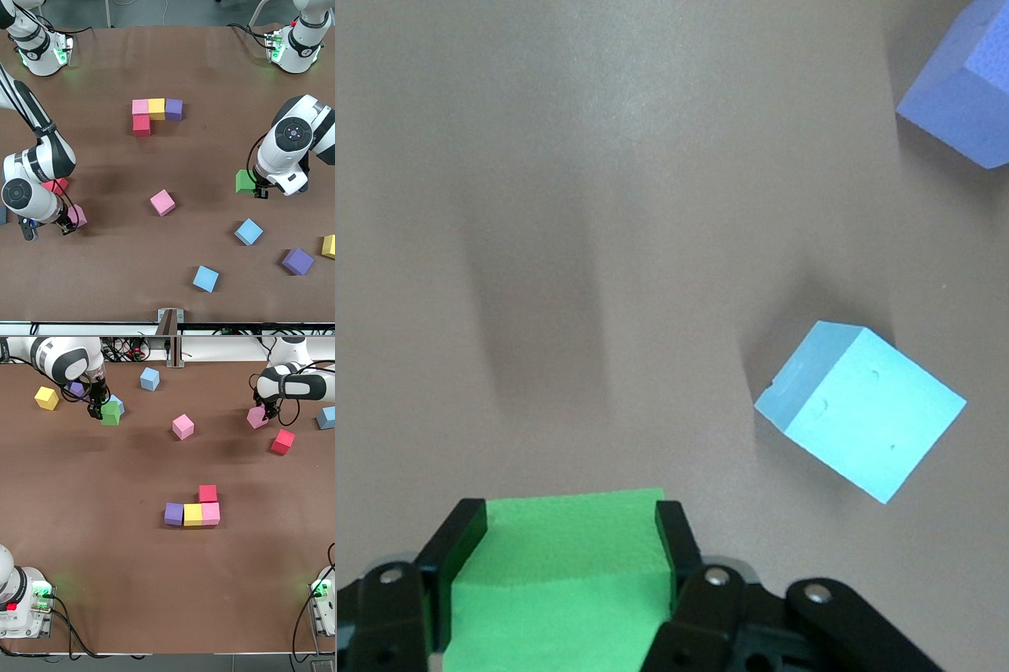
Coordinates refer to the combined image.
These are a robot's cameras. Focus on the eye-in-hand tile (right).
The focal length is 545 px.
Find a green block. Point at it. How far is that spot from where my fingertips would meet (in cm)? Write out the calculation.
Where the fingertips would meet: at (568, 547), depth ≈ 16.4 cm
Green block: at (558, 562), depth ≈ 13.5 cm
Forward = object depth - fingertip depth = 13.5 - 16.4 = -2.9 cm
Right of the fingertips ≈ -0.1 cm
Down from the fingertips ≈ -0.7 cm
Distance = √(forward² + right² + down²) = √((-2.9)² + (-0.1)² + (-0.7)²) = 3.0 cm
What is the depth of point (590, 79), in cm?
29.8
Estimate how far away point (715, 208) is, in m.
0.301
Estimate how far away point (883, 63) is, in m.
0.290
